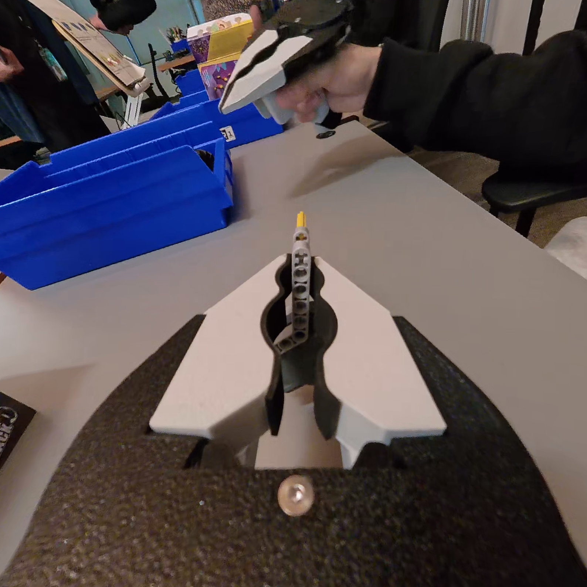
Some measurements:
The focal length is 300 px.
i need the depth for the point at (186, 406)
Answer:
Roughly 6.9 centimetres from the viewpoint.
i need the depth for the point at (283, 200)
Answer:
Roughly 38.4 centimetres from the viewpoint.
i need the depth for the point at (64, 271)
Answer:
Roughly 37.0 centimetres from the viewpoint.
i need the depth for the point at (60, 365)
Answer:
Roughly 26.8 centimetres from the viewpoint.
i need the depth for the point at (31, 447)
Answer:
Roughly 21.3 centimetres from the viewpoint.
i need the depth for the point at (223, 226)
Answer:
Roughly 36.6 centimetres from the viewpoint.
